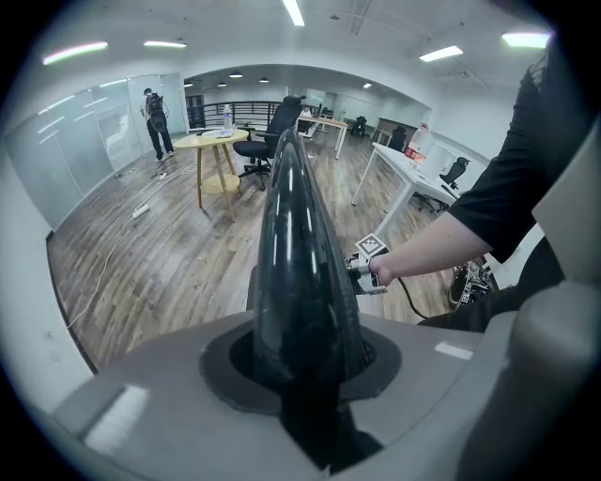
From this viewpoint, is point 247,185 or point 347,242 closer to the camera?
point 347,242

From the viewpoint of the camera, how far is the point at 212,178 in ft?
4.10

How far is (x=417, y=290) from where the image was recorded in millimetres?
990

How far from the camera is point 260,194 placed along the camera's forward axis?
157.0cm

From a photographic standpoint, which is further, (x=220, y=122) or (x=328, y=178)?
(x=220, y=122)

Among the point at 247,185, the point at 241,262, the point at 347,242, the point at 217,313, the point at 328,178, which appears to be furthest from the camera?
the point at 328,178

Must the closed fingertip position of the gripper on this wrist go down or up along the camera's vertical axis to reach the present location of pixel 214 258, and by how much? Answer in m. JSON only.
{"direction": "down", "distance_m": 0.113}

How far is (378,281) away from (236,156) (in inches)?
113.90

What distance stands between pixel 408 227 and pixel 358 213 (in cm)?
73.0

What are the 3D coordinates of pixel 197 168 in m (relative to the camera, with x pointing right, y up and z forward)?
(-0.884, 0.595, 1.012)

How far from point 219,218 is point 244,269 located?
2.036ft

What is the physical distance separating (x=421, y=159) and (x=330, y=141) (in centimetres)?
377.3

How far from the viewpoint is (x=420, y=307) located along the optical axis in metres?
0.89

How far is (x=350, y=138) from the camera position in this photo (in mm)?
5233

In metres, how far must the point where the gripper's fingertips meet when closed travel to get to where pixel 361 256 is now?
0.31

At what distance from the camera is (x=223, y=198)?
144.9 cm

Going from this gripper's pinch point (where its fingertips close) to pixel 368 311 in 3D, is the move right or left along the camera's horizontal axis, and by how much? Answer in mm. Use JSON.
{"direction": "right", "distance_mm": 468}

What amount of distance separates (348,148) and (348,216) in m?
3.40

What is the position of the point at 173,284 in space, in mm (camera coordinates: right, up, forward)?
(-888, -335, 780)

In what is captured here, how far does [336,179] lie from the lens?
6.936 ft

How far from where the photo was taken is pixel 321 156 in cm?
279.8

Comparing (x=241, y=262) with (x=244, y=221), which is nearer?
(x=241, y=262)

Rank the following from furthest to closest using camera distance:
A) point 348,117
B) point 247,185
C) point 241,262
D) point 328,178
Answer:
point 348,117, point 328,178, point 247,185, point 241,262

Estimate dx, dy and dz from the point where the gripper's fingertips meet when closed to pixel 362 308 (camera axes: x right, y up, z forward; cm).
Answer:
(42.2, -44.0, 75.8)

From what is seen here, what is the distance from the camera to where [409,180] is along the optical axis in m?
0.67

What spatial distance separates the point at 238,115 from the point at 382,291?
6.01 meters

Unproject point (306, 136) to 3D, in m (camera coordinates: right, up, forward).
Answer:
(0.221, 3.048, 3.792)
